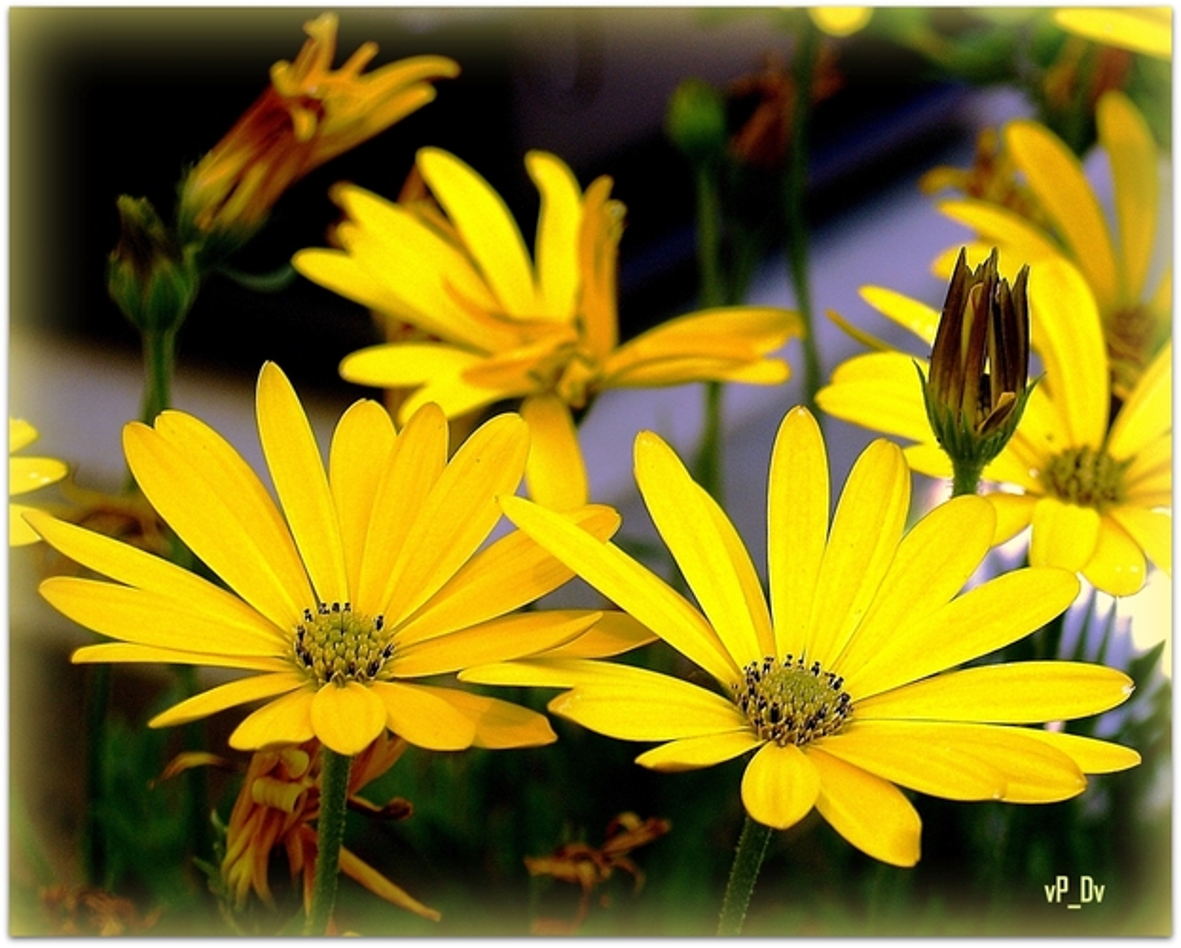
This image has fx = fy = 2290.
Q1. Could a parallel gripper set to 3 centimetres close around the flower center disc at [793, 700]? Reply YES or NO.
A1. YES

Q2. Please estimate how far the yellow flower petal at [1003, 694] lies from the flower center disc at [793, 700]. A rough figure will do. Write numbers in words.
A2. two centimetres

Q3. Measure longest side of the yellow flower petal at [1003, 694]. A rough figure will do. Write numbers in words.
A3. three centimetres

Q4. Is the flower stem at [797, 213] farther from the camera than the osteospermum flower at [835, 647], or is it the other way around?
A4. the flower stem

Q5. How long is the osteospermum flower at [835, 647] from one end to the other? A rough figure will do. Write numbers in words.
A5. seven centimetres

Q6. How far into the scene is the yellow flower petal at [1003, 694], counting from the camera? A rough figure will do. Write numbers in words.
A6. twenty-two centimetres

